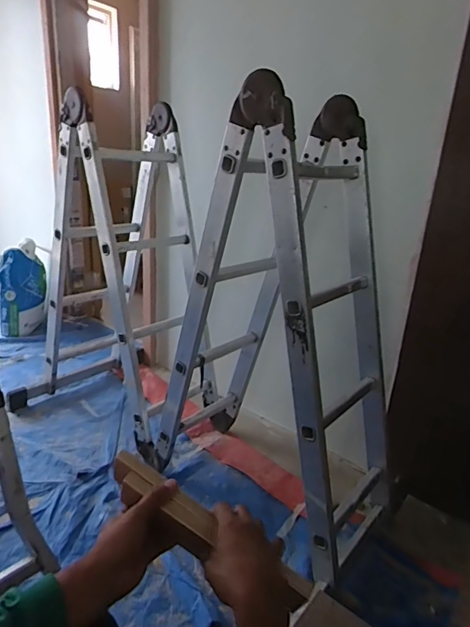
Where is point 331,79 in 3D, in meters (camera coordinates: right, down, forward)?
(0.339, -0.827, 1.503)

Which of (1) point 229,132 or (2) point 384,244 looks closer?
(1) point 229,132

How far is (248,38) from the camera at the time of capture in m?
1.634

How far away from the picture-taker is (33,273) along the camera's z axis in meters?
2.301

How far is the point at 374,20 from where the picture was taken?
1375 mm

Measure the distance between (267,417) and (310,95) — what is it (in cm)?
120.7

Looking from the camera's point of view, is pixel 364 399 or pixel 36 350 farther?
pixel 36 350

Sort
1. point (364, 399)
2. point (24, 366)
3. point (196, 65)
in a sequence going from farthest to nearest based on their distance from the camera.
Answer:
1. point (24, 366)
2. point (196, 65)
3. point (364, 399)

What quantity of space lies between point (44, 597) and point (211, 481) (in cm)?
99.1

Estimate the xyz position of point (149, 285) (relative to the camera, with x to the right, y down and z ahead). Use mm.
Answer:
(-384, -126, 1916)

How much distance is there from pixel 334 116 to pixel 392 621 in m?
1.156

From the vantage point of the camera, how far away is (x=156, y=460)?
4.476 ft

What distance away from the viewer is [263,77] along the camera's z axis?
0.821 meters

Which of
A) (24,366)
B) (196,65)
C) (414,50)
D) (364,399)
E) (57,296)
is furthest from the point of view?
(24,366)

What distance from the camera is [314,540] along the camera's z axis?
98.0cm

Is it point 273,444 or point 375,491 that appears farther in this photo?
point 273,444

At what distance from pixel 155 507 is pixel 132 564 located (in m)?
0.070

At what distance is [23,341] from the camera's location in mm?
2236

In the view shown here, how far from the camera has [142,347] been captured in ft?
6.934

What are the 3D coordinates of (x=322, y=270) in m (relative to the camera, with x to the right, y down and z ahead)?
(0.261, -0.128, 1.275)

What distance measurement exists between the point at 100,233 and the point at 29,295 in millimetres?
1240

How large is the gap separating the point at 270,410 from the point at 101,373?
2.673 ft

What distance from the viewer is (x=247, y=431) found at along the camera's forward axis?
173.2 cm
